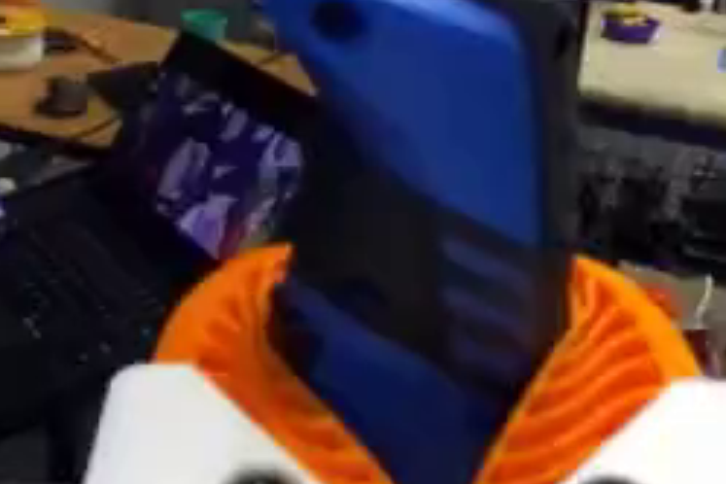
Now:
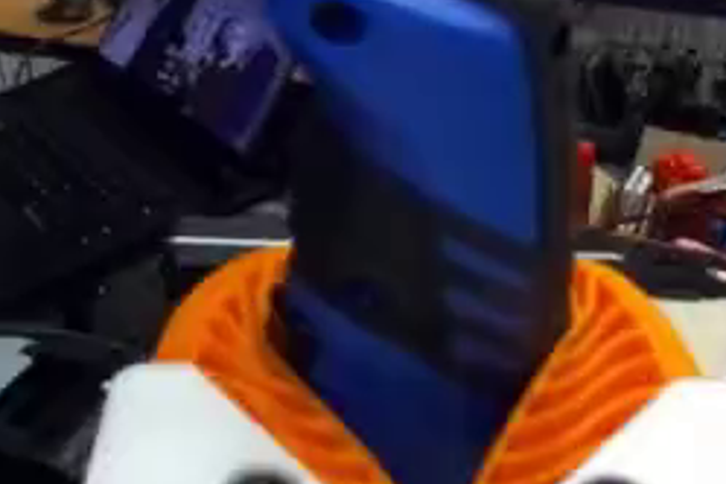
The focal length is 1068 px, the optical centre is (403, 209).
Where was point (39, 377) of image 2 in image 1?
out of view
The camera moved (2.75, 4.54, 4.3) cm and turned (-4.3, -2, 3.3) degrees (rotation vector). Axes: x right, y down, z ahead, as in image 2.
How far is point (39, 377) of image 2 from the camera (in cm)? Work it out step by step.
In image 1: out of view, so can't triangulate
Depth by eye ≈ 39.3 cm
